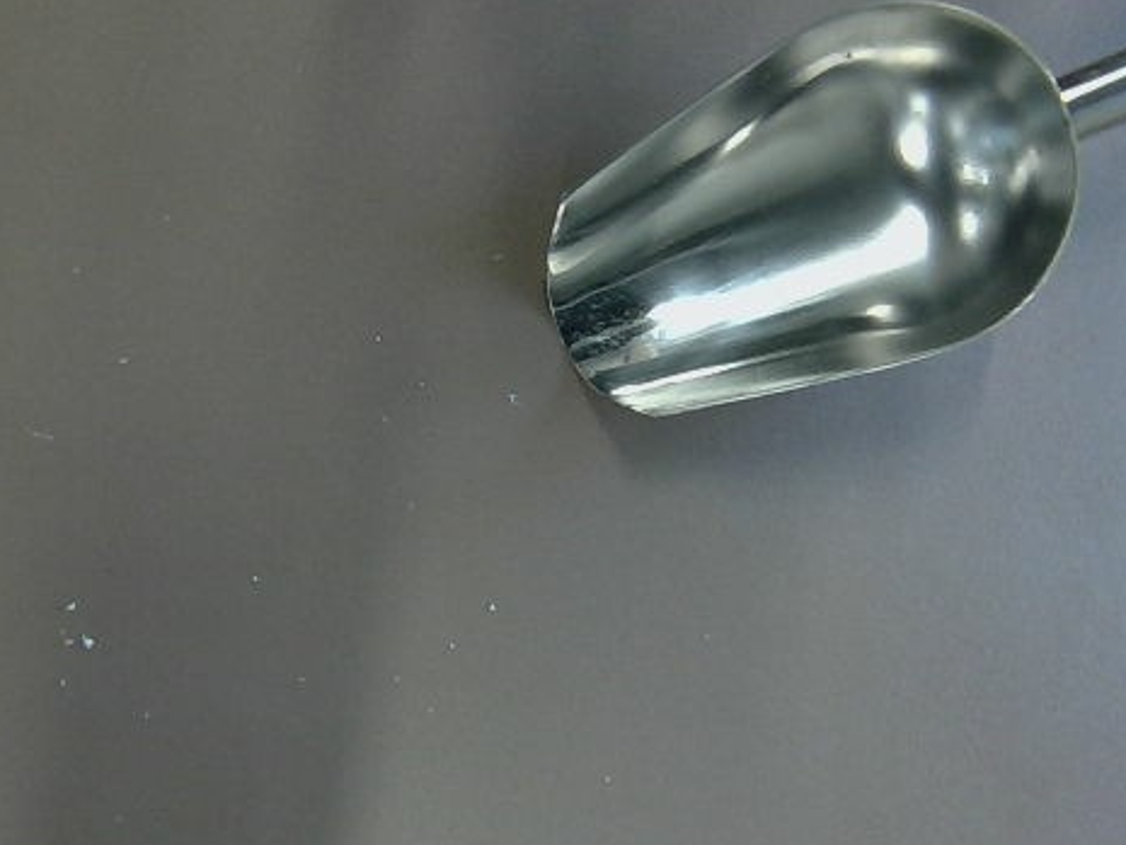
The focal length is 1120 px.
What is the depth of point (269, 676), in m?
0.327
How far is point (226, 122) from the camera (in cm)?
33.4
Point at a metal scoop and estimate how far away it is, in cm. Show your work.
Location: (856, 207)
Opposite edges: (895, 2), (1001, 319)
Span in the image = √((1001 − 895)² + (319 − 2)²) = 334 px
True span ≈ 9.2 cm
Depth = focal length × true span ÷ span in the image = 1120 × 9.2 ÷ 334 = 30.9 cm
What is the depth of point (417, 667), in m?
0.330
